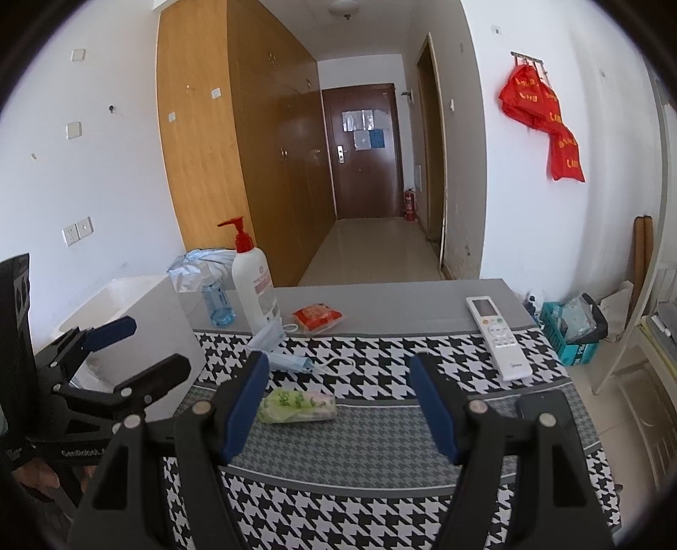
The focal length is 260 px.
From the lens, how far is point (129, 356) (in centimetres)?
22.0

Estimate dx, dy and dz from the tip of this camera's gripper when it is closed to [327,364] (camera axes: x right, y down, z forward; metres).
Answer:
(-0.017, 0.071, 0.222)

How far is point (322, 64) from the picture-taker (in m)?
2.69

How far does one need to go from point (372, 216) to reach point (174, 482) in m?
3.89

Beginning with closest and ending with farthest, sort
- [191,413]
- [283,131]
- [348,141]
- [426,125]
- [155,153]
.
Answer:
[191,413] → [155,153] → [283,131] → [426,125] → [348,141]

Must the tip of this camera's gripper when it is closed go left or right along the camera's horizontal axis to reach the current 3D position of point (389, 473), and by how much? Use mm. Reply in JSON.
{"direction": "right", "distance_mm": 48}

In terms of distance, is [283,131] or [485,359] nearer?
[485,359]

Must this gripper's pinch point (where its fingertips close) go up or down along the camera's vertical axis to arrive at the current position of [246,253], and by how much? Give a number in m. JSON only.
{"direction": "up", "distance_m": 0.087}

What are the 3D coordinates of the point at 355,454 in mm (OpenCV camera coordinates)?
(17, 172, 228)

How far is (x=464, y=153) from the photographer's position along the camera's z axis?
4.046 feet

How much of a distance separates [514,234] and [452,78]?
1.02 metres

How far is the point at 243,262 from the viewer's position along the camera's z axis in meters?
0.36

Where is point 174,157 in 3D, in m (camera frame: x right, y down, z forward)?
(-1.034, -0.822, 1.242)

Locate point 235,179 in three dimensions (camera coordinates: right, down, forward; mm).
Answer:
(-584, -611, 1291)

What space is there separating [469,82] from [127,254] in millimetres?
2033

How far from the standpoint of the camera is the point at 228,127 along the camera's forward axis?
113.6cm

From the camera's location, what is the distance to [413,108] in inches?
99.97

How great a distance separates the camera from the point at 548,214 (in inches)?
39.16

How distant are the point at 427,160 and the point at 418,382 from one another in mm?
2700

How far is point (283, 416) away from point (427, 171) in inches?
105.59

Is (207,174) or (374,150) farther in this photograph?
(374,150)

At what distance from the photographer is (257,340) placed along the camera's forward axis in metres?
0.35

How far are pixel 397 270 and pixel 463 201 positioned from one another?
0.93 metres

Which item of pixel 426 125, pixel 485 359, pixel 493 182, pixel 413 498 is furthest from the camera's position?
pixel 426 125

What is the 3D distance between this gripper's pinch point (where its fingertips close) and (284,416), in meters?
0.17

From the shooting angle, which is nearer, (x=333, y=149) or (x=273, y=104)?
(x=273, y=104)

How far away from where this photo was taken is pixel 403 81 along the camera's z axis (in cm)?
266.7
